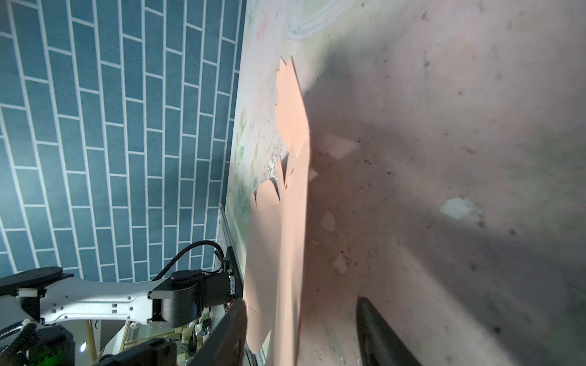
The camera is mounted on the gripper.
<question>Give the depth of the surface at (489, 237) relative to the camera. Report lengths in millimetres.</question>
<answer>88 mm</answer>
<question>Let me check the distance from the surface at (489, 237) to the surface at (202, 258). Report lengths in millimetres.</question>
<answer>850 mm</answer>
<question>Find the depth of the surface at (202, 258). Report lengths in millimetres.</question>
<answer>779 mm</answer>
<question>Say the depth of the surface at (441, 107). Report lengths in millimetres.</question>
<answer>106 mm</answer>
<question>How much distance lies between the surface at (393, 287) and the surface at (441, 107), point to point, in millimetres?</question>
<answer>99 mm</answer>
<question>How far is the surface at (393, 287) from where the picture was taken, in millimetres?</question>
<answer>127 mm</answer>
